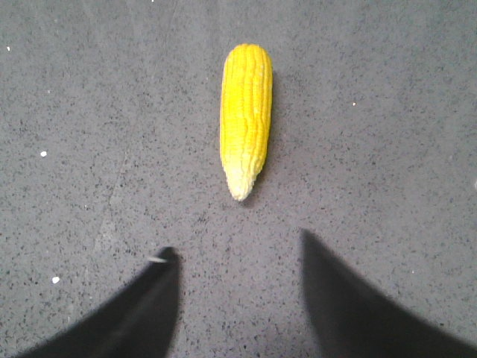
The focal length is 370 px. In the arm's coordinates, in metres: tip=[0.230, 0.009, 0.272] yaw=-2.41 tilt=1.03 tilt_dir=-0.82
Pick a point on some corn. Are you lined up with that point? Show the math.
Corn: at (246, 106)
Going straight down, the gripper lands: below the image
Offset right in the image ≈ 0.002 m
Offset up in the image ≈ 0.205 m
Image right, in the arm's axes = (cos(yaw), sin(yaw)) = (cos(-2.41), sin(-2.41)) = (-0.744, -0.668)
Image up, in the arm's axes = (-sin(yaw), cos(yaw)) = (0.668, -0.744)
Move = offset right · image right + offset up · image up = 0.002 · (-0.744, -0.668) + 0.205 · (0.668, -0.744) = (0.135, -0.154) m
New position = tip + move = (0.230, 0.009) + (0.135, -0.154) = (0.365, -0.145) m
Distance to move = √(0.135² + (-0.154)²) = 0.205 m
Lined up (within 0.02 m)? 0.205 ≥ 0.02, so no
